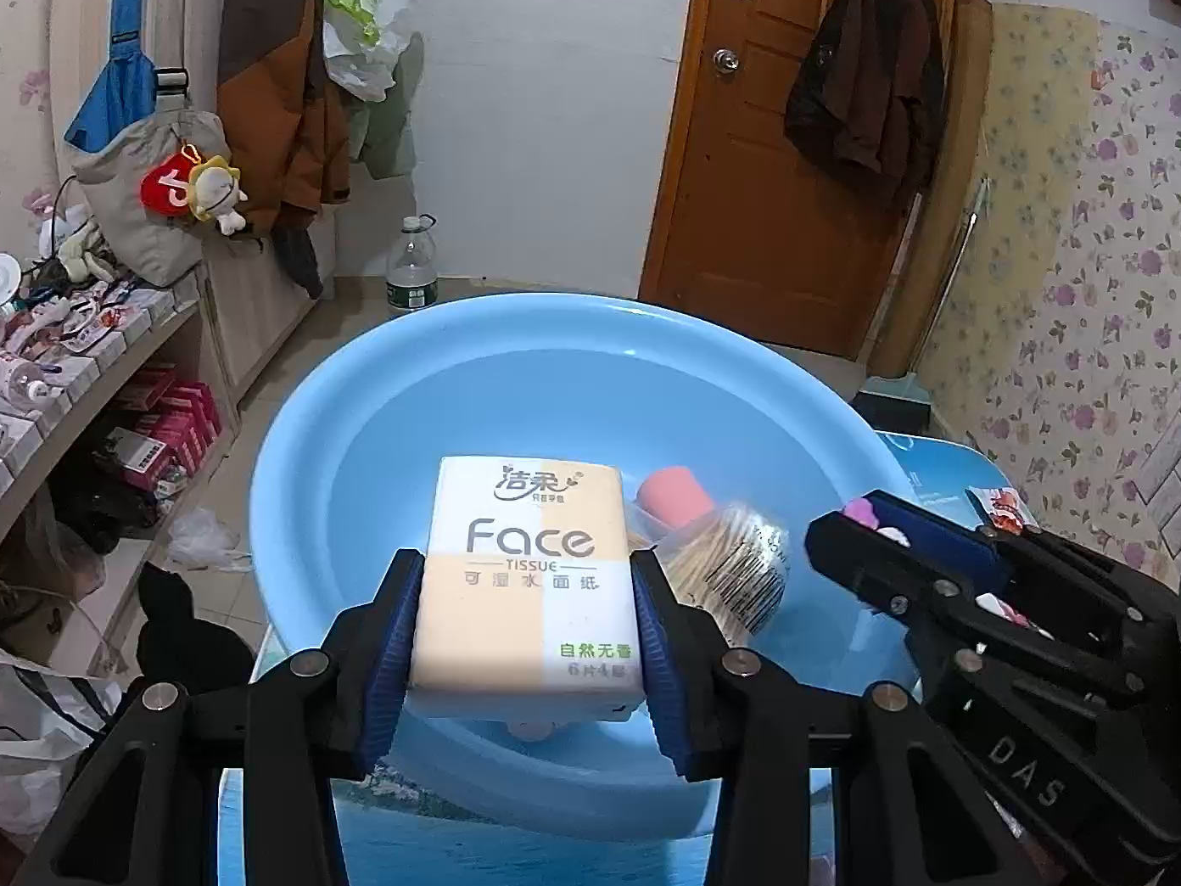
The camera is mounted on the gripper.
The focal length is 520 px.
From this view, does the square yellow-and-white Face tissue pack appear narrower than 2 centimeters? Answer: No.
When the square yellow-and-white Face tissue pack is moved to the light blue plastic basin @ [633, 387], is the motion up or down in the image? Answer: Up.
